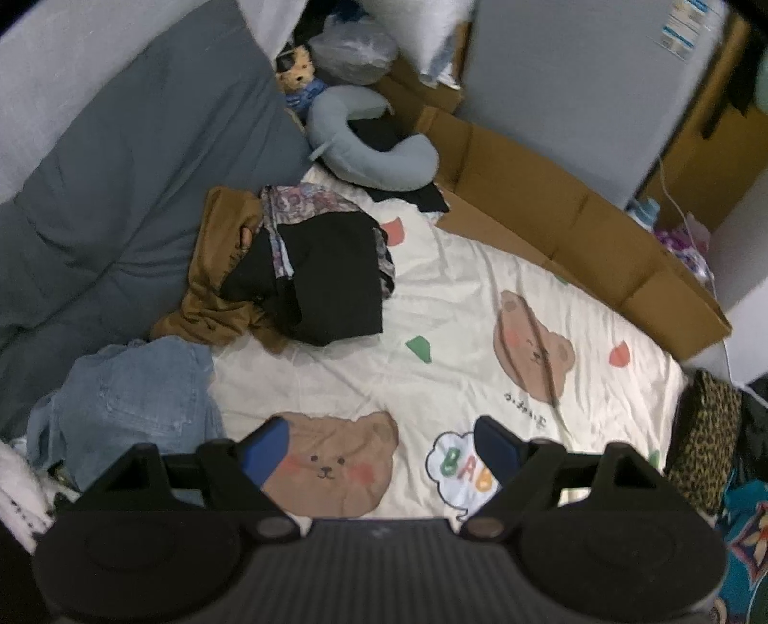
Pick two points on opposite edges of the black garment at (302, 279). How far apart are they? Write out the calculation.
Actual size ≈ 27.4 cm
Endpoints: (222, 285), (381, 275)
Size in pixels = √((381 - 222)² + (285 - 275)²) = 159 px
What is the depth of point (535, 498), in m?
0.073
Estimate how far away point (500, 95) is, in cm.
61.9
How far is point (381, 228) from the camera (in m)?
0.702
